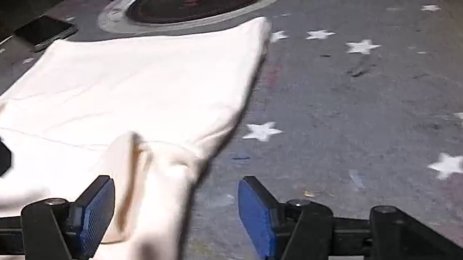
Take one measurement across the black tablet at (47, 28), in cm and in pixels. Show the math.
Real size ~ 7.7 cm
Endpoints: (23, 42), (65, 20)
Apparent size = sqrt((65 - 23)**2 + (42 - 20)**2) = 47 px
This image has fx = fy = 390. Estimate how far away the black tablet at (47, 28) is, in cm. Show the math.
Distance = focal length * real size / apparent size = 390 * 7.7 / 47 = 63.9 cm
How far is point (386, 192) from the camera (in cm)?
19.7
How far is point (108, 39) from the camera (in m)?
0.522
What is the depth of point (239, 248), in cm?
19.6
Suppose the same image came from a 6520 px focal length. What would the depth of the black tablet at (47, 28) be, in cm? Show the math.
Distance = focal length * real size / apparent size = 6520 * 7.7 / 47 = 1068.2 cm
